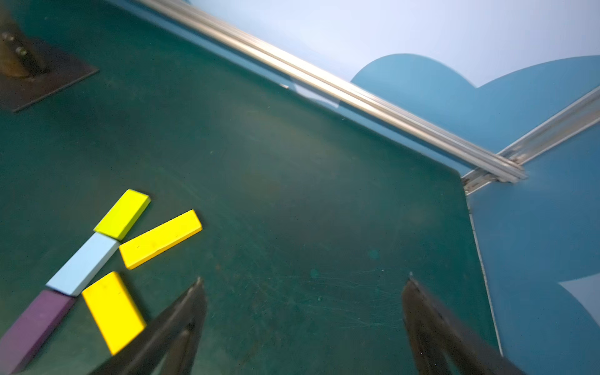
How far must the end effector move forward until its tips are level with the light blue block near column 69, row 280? Roughly 10.3 centimetres
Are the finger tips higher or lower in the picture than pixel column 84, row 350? Higher
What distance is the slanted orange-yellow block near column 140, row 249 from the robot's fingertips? Roughly 28.0 centimetres
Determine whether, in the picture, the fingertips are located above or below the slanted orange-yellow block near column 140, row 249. Below
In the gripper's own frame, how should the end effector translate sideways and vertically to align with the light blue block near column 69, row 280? Left 26.6 centimetres / down 11.7 centimetres
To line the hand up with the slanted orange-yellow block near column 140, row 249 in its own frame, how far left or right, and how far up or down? Left 21.1 centimetres / down 11.2 centimetres
